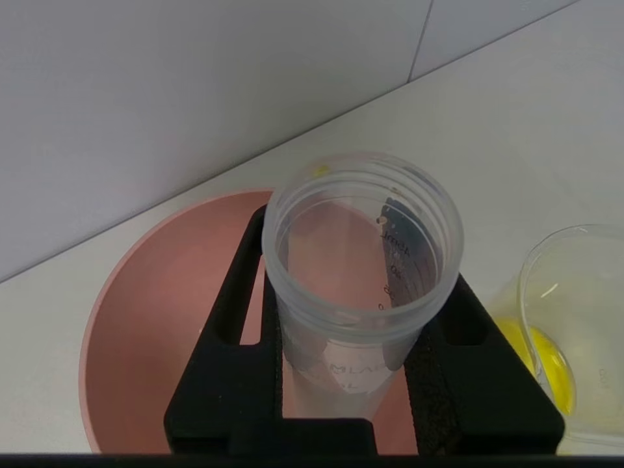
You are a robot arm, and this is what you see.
* **the bowl located at <158, 325> distance from viewpoint:** 21.1 centimetres.
* **the surface at <124, 58> ↔ the bowl located at <158, 325> distance:** 13.1 centimetres.
* **the surface at <465, 170> compared to the surface at <206, 145>, nearer:** The surface at <206, 145>.
